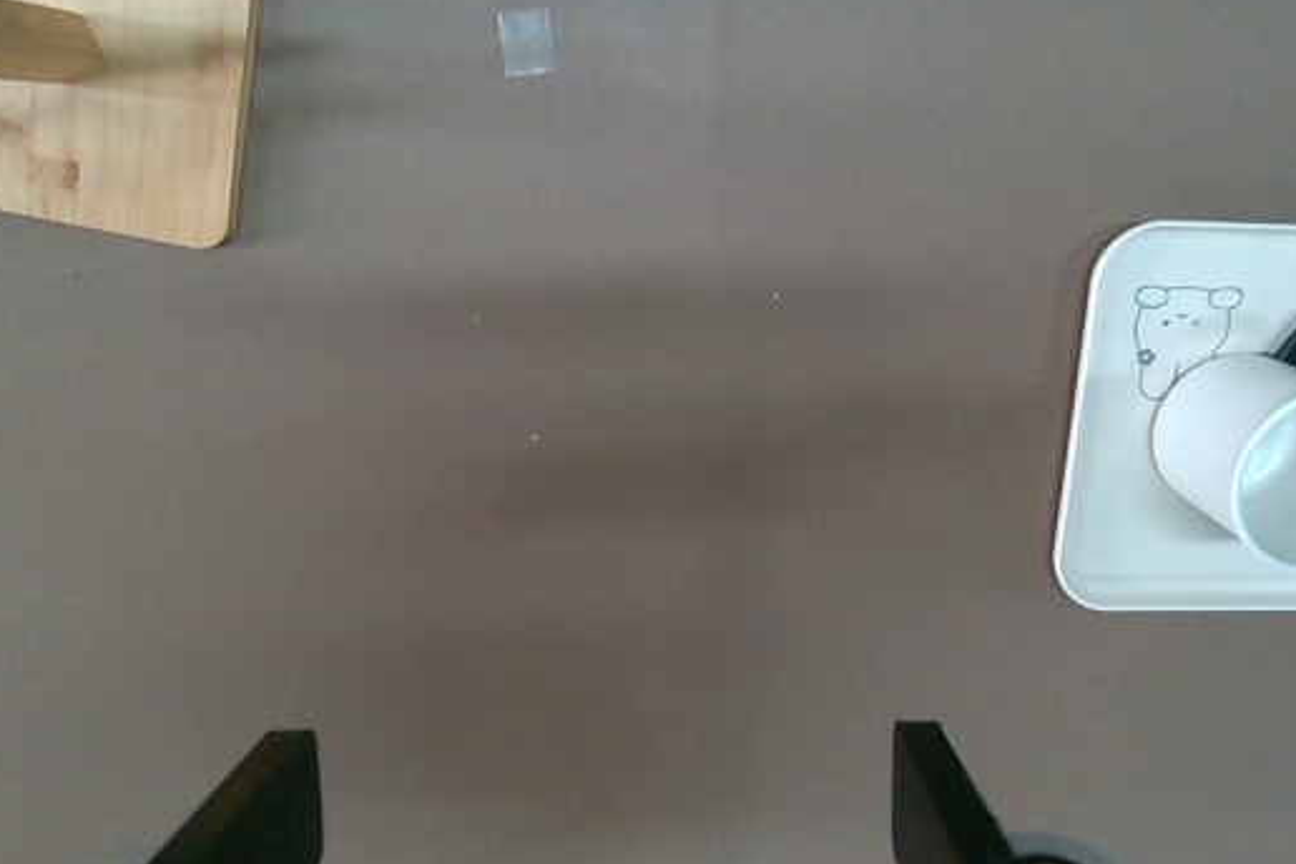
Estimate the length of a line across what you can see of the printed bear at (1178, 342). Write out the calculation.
Real size ≈ 4.9 cm
Edge pixels: (1136, 342), (1224, 342)
Apparent size = 1224 − 1136 = 88 px
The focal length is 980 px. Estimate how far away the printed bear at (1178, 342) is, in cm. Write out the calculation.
Distance = focal length × real size ÷ apparent size = 980 × 4.9 ÷ 88 = 54.6 cm
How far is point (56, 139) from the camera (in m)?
0.454
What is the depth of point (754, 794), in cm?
57.4
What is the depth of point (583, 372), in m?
0.504
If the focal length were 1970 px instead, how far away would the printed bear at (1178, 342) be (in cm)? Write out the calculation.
Distance = focal length × real size ÷ apparent size = 1970 × 4.9 ÷ 88 = 109.7 cm
